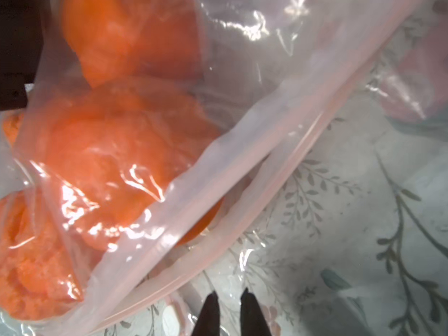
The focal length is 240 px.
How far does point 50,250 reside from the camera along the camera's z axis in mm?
108

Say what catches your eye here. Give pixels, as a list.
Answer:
- zip-top bag [252, 6]

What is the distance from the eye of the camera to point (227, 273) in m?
0.130

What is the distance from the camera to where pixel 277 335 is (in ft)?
0.375

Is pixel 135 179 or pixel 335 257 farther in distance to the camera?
pixel 335 257

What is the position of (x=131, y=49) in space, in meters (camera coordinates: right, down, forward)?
(-0.039, -0.046, 0.103)

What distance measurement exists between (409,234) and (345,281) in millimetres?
32

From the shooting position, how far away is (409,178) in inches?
3.93

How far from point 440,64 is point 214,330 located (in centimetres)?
13.3

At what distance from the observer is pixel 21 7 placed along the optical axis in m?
0.111

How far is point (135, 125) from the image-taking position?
0.273 feet

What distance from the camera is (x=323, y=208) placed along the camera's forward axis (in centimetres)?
11.3

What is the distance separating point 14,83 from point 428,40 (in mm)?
193

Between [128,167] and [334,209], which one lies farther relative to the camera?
[334,209]

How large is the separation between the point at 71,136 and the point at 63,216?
0.090 feet

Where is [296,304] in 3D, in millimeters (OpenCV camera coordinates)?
(34, 60, 112)

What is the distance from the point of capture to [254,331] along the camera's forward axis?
0.234 feet

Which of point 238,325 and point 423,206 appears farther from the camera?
point 238,325
